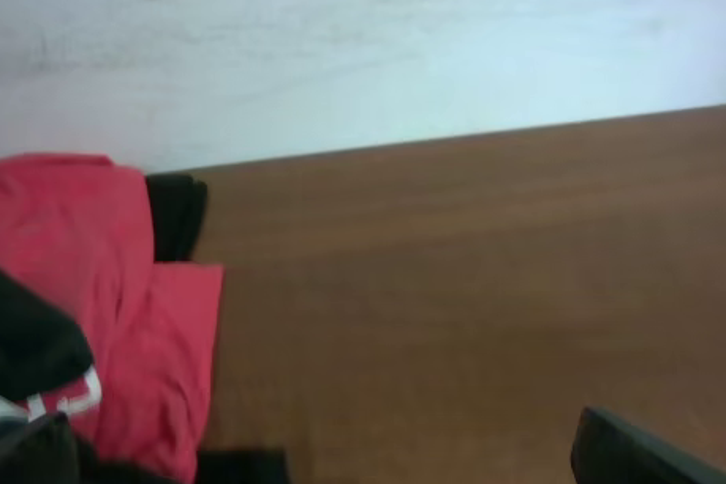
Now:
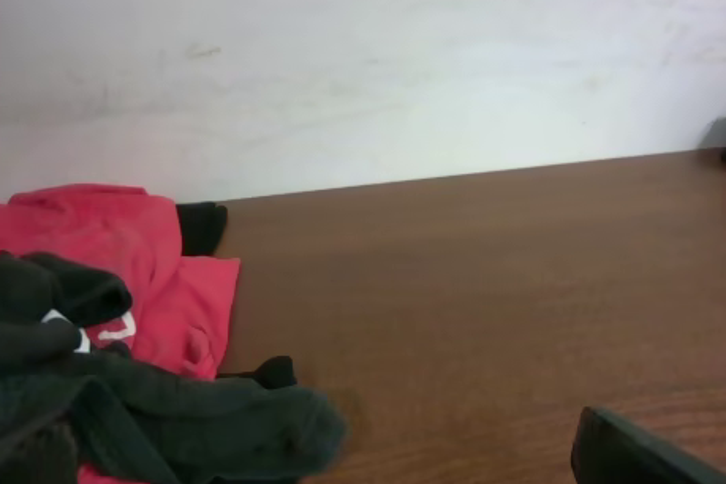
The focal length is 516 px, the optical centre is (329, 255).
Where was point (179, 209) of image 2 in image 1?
[150, 186]
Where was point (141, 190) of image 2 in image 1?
[104, 159]
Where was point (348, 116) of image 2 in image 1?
[351, 67]
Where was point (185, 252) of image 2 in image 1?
[159, 256]
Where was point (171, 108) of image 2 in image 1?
[130, 61]
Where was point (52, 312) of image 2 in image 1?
out of view
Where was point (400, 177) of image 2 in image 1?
[411, 137]
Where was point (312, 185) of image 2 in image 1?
[307, 148]
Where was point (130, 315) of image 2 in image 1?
[94, 371]
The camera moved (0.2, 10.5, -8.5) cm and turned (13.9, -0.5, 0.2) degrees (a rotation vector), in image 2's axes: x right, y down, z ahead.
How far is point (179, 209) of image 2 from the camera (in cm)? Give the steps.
Match in image 1: (150, 186)
Lens distortion: small
With the camera's turn undone = (150, 186) rotated by (-13.9, 0.5, -0.2) degrees = (155, 312)
Disparity in y = 312 - 209 = 103 px
Pixels from centre = 312 - 255 = 57 px
Depth = (focal length * move down - pixels from centre * move ahead) / disparity = (516 * 10.5 - 57 * (-8.5)) / 103 = (5418 - (-484.5)) / 103 = 5902.5 / 103 = 57.3 cm
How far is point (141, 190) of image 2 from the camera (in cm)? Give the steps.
Match in image 1: (104, 159)
Lens distortion: small
With the camera's turn undone = (104, 159) rotated by (-13.9, 0.5, -0.2) degrees = (113, 286)
Disparity in y = 286 - 190 = 96 px
Pixels from centre = 286 - 255 = 31 px
Depth = (focal length * move down - pixels from centre * move ahead) / disparity = (516 * 10.5 - 31 * (-8.5)) / 96 = (5418 - (-263.5)) / 96 = 5681.5 / 96 = 59.2 cm
